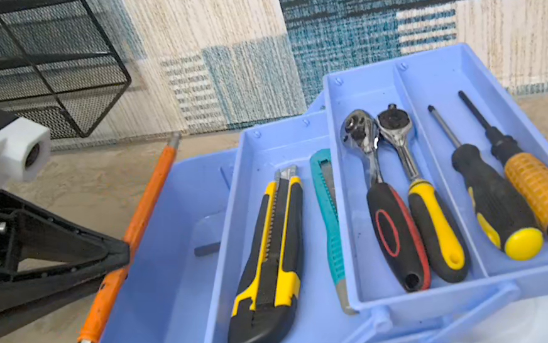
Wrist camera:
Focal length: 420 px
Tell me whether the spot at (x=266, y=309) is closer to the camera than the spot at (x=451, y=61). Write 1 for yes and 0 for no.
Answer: 1
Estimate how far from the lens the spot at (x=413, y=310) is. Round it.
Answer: 18 cm
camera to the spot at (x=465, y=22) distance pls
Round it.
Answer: 49 cm
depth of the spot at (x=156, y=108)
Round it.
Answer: 69 cm
